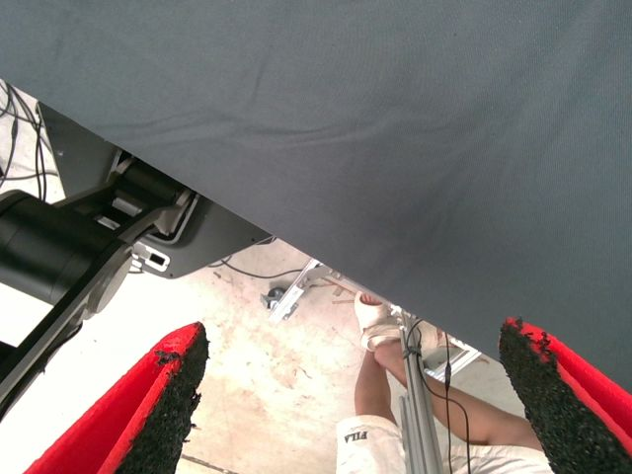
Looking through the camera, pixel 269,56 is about 243 mm away.
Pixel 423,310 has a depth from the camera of 332 mm.
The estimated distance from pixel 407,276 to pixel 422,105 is 137 mm.
